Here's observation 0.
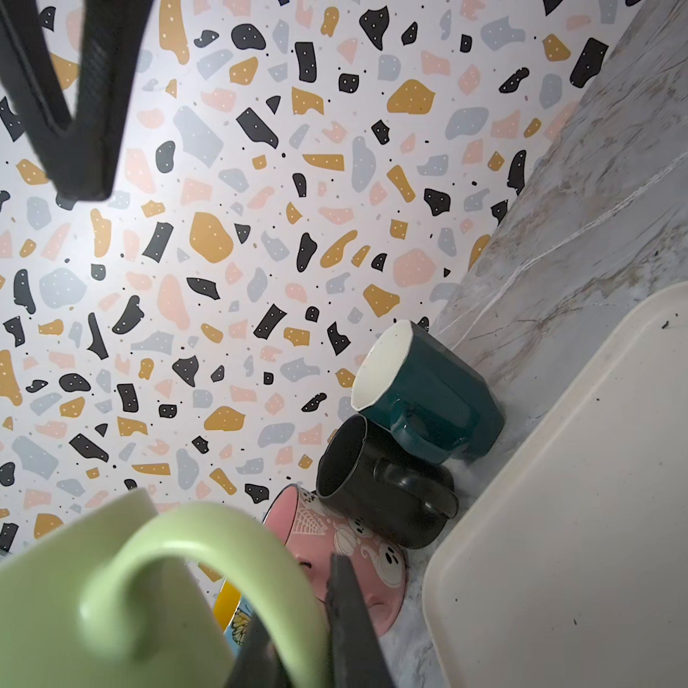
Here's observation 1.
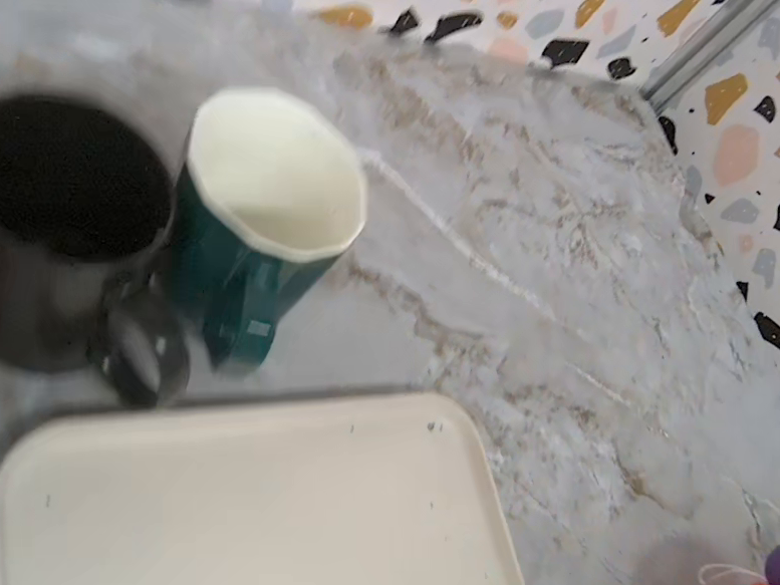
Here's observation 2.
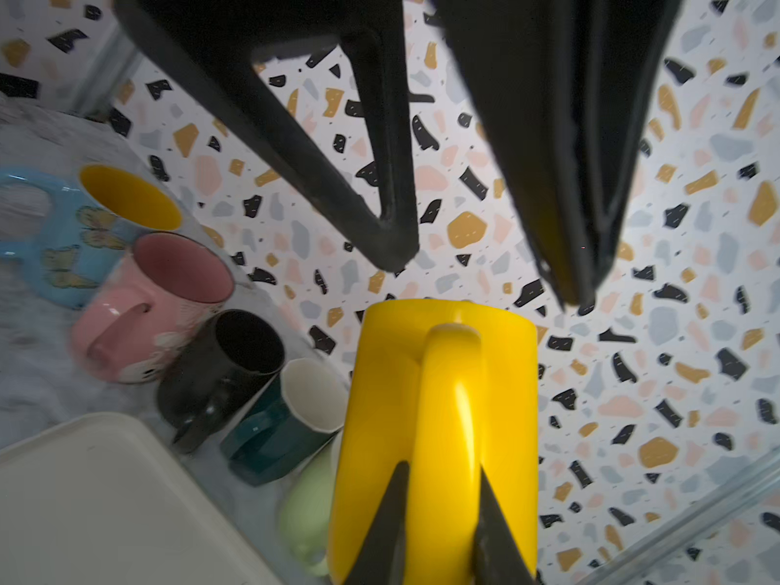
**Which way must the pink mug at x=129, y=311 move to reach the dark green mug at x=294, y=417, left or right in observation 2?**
right

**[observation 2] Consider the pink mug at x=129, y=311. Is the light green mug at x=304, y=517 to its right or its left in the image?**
right

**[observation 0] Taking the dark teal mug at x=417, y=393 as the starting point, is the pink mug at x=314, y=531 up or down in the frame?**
down

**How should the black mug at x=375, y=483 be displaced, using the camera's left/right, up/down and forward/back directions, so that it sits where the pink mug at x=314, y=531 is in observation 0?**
left 5.0 centimetres, down 3.6 centimetres and back 0.2 centimetres

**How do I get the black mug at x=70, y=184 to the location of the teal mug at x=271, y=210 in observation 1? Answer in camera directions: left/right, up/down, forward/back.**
right 8.6 centimetres, down 0.3 centimetres and forward 3.8 centimetres

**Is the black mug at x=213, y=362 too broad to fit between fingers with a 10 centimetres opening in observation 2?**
no

